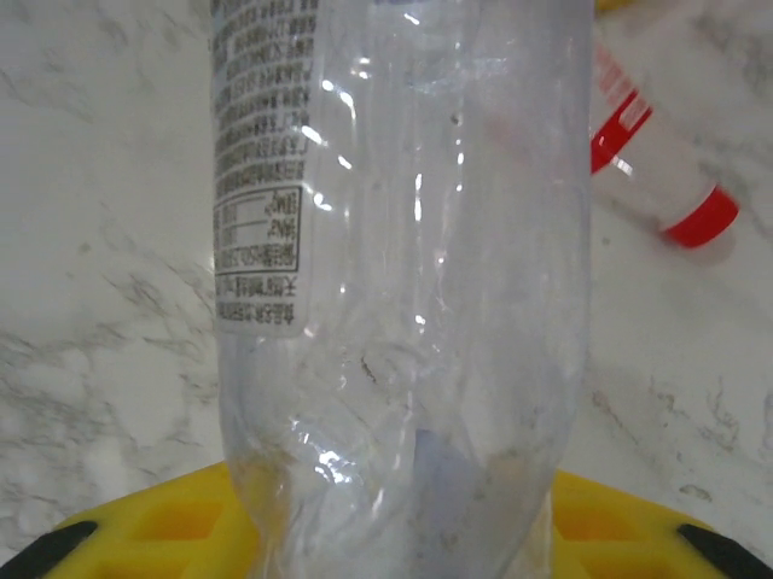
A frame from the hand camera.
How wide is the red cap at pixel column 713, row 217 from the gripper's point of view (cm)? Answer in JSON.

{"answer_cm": 1.6}

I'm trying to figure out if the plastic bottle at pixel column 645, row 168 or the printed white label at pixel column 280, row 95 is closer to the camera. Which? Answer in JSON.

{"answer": "printed white label"}

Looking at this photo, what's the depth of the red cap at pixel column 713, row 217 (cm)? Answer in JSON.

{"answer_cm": 21.9}

